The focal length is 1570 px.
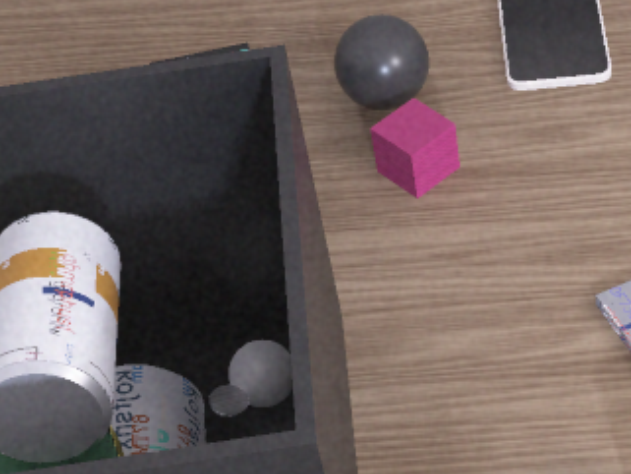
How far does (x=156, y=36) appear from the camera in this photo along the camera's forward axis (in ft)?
3.964

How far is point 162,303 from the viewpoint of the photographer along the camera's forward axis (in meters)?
0.955

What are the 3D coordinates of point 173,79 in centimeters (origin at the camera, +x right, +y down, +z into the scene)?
(-7.4, -8.2, 83.1)

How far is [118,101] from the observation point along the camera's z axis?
84.0 centimetres

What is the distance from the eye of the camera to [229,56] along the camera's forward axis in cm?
82.9

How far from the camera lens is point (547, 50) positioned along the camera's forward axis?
112.0 centimetres

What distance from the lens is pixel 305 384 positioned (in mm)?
670

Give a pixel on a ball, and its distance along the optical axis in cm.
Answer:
(262,372), 91.5 cm

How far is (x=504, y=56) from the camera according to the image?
44.46 inches

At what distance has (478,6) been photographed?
1178 millimetres
